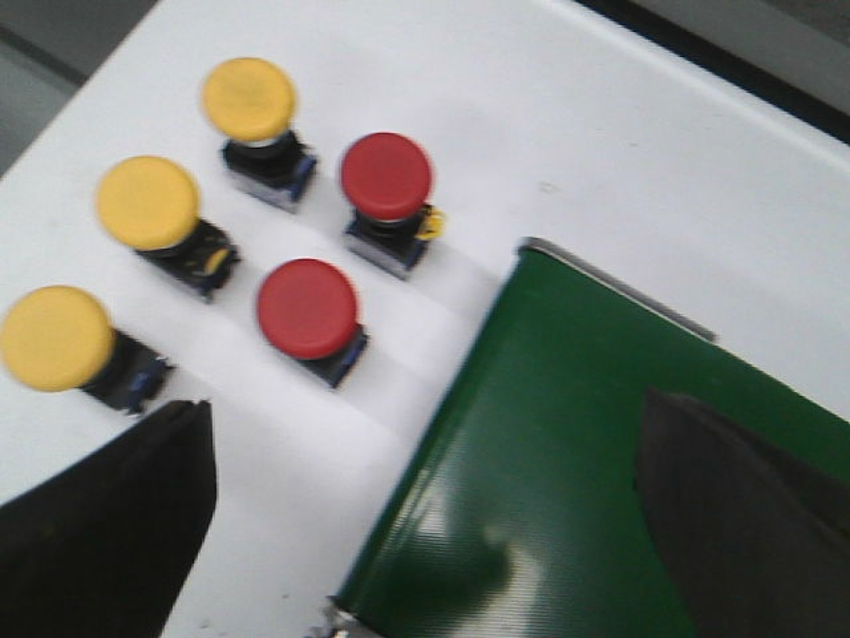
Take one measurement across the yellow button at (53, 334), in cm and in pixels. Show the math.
Actual size ~ 3.8 cm
Edges: (32, 291), (79, 385)
Size in the image = sqrt((79 - 32)**2 + (385 - 291)**2) = 105 px
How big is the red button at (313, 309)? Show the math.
Actual size ~ 3.6 cm
Edges: (256, 309), (356, 309)
Size in the image = 356 - 256 = 100 px
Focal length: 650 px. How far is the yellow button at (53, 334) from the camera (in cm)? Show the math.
Distance from the camera = focal length * actual size / size in the image = 650 * 3.8 / 105 = 23.5 cm
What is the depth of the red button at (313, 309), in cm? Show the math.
Distance from the camera = focal length * actual size / size in the image = 650 * 3.6 / 100 = 23.4 cm
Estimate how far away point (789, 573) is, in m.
0.073
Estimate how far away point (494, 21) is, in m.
0.375
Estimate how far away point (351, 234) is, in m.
0.300
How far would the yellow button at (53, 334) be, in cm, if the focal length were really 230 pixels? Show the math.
Distance from the camera = focal length * actual size / size in the image = 230 * 3.8 / 105 = 8.3 cm
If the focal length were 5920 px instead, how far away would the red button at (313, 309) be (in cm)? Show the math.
Distance from the camera = focal length * actual size / size in the image = 5920 * 3.6 / 100 = 213.1 cm
